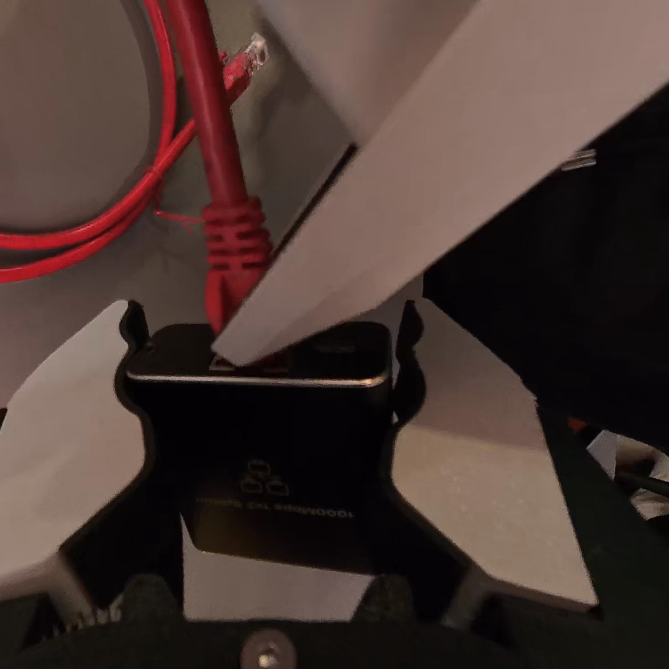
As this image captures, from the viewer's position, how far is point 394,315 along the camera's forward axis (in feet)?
1.04

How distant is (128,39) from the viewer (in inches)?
7.05

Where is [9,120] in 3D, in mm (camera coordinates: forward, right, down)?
(158, -122, -79)

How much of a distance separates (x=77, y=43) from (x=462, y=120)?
0.19 meters

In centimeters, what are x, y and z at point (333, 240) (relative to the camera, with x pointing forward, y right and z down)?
(5.9, -0.1, -1.2)

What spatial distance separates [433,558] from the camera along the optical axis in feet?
0.22

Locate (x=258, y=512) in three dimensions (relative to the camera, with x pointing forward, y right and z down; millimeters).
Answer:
(99, -17, 39)

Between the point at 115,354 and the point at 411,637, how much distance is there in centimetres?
7.7

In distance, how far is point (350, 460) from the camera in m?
0.09

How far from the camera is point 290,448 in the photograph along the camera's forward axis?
0.293 feet

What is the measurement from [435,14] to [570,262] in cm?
27.4

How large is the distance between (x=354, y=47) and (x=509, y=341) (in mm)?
316

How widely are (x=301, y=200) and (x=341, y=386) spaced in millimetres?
189

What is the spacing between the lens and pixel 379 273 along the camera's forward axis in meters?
0.06

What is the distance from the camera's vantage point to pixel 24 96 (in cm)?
16.0

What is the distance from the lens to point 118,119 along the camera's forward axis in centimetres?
18.3

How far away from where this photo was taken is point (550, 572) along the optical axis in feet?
0.21
